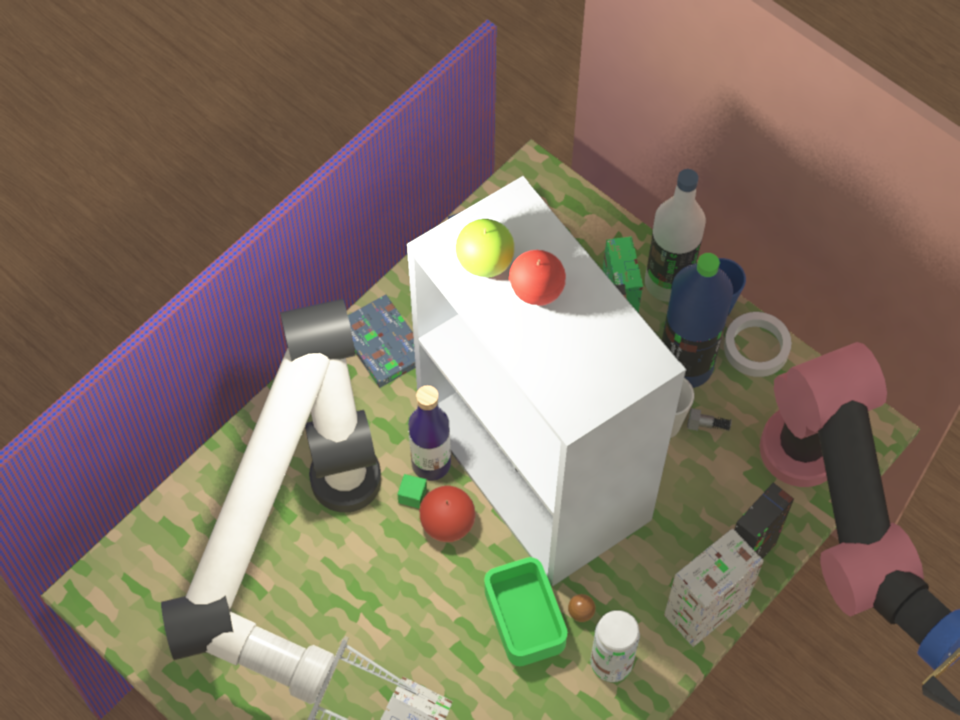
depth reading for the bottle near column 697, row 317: 2.6 m
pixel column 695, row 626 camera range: 2.5 m
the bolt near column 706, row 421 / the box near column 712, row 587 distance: 0.4 m
